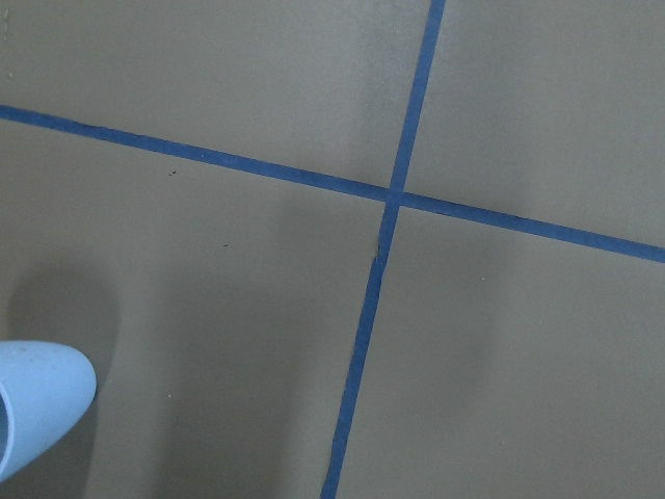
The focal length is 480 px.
Operator: how far is it point x=427, y=101 to point x=368, y=317
(in centimeters) Roughly is fine.
Robot: 16cm.
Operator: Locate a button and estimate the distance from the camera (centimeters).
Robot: I can't see the button here.
Operator: What's the depth of point x=524, y=484 in this frame? (in centimeters) Roughly is fine.
Robot: 33cm.
Operator: Roughly how far is point x=447, y=452 from the blue tape crossing seen at x=392, y=199 in the actual scene? (in centimeters) Roughly is fine.
Robot: 18cm.
